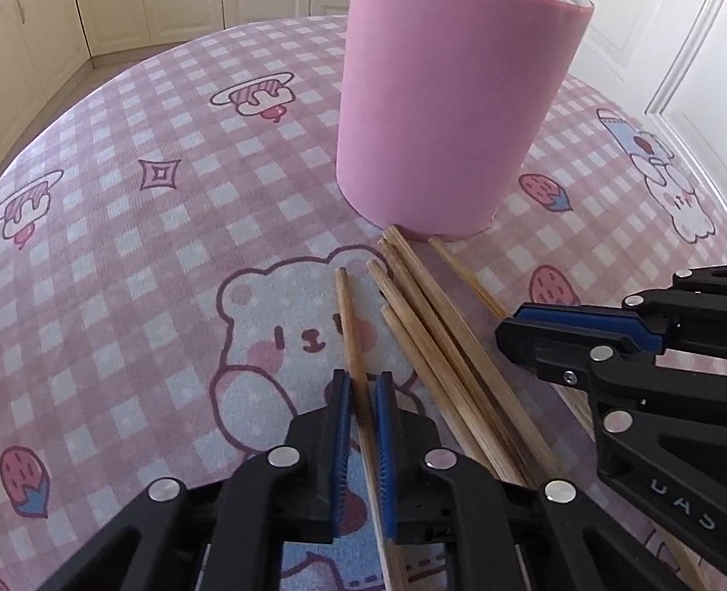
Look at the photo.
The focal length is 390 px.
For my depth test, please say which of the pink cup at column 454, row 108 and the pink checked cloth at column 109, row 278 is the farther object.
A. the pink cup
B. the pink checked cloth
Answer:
B
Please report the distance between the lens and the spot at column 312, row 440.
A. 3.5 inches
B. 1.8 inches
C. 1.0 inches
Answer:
A
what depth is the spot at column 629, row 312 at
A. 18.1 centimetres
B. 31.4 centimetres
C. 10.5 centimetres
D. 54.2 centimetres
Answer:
C
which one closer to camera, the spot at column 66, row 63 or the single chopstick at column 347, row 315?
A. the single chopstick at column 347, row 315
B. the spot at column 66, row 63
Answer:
A
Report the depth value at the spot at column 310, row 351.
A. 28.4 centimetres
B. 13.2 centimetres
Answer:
B
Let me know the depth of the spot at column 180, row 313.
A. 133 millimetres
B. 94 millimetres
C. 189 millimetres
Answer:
A
